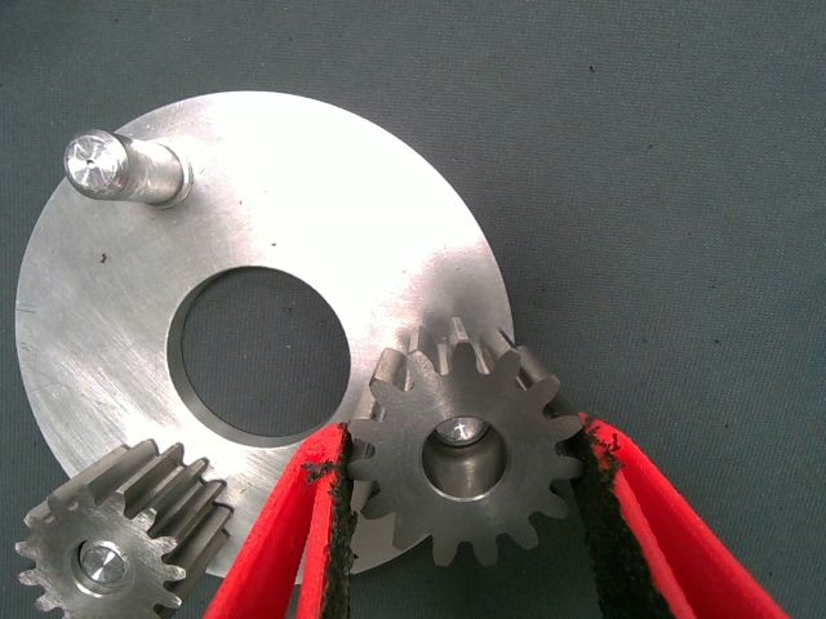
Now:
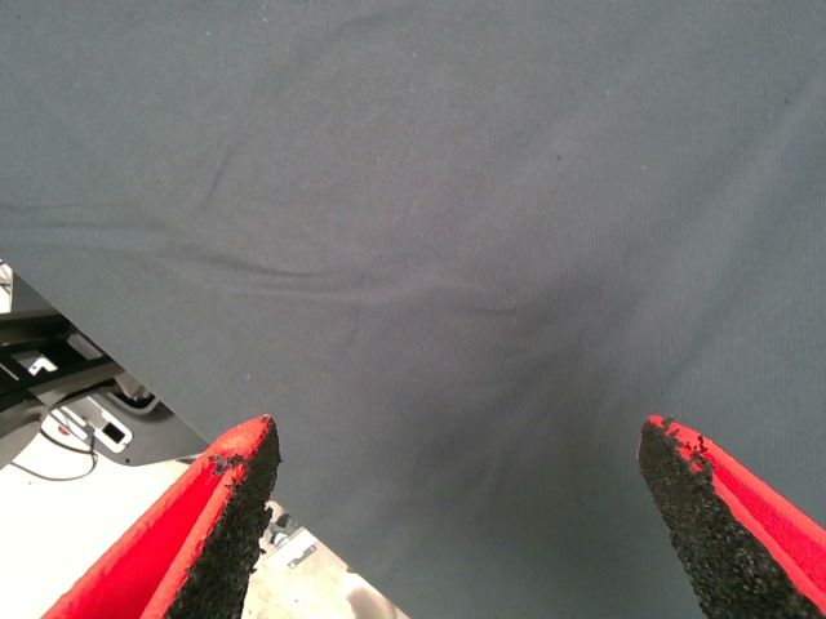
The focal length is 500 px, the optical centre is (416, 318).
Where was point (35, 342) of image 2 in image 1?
out of view
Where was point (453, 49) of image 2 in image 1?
out of view
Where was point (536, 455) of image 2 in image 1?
out of view
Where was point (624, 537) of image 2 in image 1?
out of view
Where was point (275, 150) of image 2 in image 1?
out of view
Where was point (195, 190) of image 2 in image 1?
out of view
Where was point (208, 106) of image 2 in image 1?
out of view
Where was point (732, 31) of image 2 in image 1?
out of view
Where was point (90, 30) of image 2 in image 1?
out of view
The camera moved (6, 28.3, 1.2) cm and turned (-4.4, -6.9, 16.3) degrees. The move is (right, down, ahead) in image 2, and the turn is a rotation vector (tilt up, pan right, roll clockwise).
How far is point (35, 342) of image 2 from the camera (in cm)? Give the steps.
In image 1: out of view, so can't triangulate
Depth by eye ≈ 68.4 cm
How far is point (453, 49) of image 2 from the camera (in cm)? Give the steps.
In image 1: out of view, so can't triangulate
Depth by eye ≈ 17.3 cm
